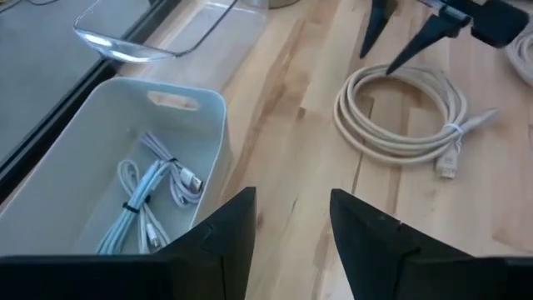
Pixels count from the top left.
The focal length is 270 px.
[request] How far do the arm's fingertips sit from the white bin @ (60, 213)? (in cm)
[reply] 24.7 centimetres
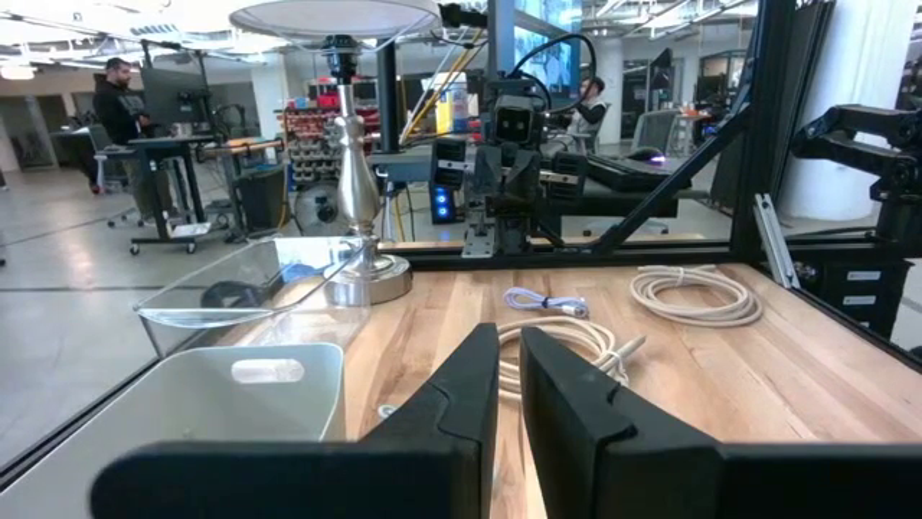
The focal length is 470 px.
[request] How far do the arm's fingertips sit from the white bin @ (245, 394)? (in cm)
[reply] 28.5 centimetres
